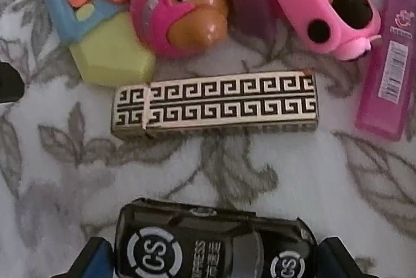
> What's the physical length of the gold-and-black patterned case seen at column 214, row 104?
close to 0.080 m
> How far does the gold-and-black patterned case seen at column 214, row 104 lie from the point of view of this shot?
Maybe 0.125 m.
